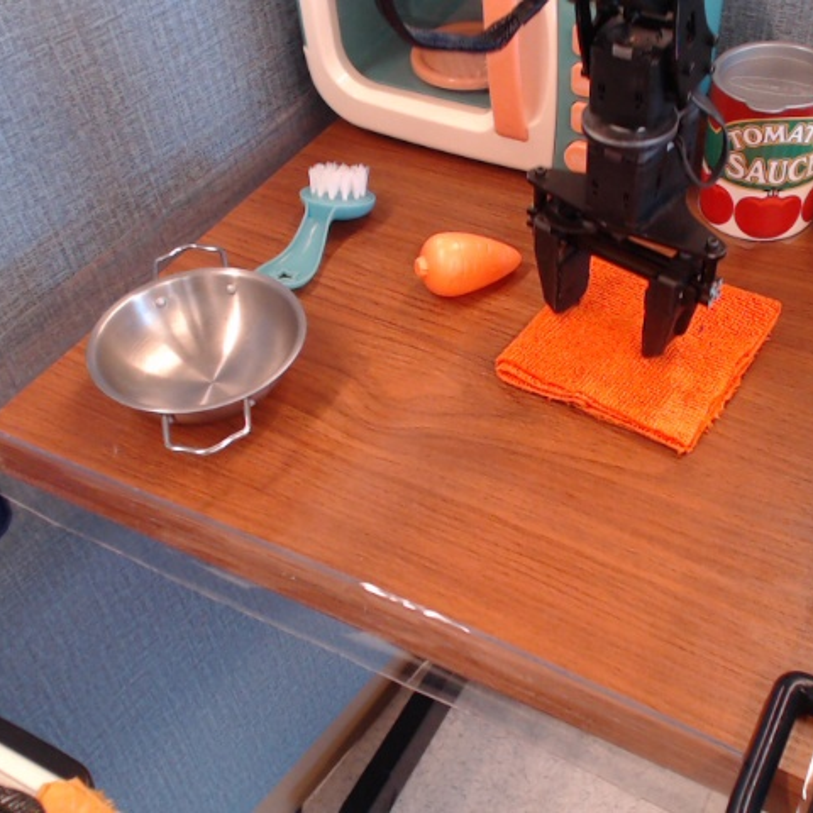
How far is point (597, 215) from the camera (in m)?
0.452
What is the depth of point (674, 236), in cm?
44.1
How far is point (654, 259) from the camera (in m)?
0.459
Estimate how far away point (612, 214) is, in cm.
44.8
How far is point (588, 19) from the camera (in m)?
0.402
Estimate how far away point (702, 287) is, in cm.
44.6
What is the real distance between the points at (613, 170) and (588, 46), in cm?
5.1
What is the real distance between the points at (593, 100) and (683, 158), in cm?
5.5
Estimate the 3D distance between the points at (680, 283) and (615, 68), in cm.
9.4
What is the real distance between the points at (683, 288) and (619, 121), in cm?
7.8
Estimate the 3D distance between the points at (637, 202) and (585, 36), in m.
0.071
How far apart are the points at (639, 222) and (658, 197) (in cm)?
1.5
